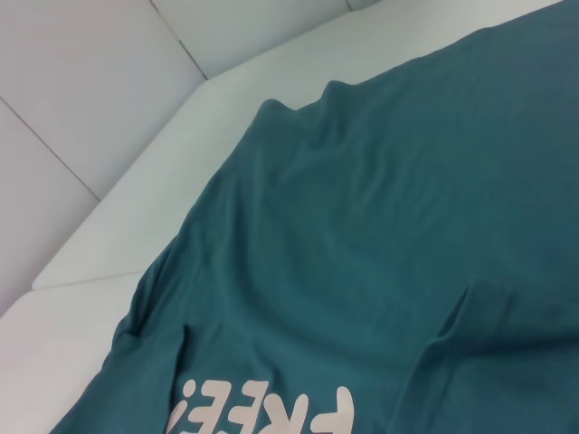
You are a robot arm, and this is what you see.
### Determine whether the shirt located at [381, 207] or point [553, 340] is closer to the camera.
Point [553, 340]

### Which has the larger depth value, point [260, 212] or point [278, 37]?
Point [278, 37]

### Distance of point [330, 263] from the lens? Roughly is fine. Write numbers in words.
Forty-five centimetres

### Under 30 centimetres from the camera, point [225, 268]?
No

### does point [246, 40] sit further than 40 centimetres away from the lens
Yes

### distance camera point [452, 266]
Roughly is fine. Write numbers in words.
Thirty-seven centimetres

### how far is the shirt located at [381, 207] from point [246, 40] in real life
Roughly is fine. Write numbers in words.
Seventy-one centimetres

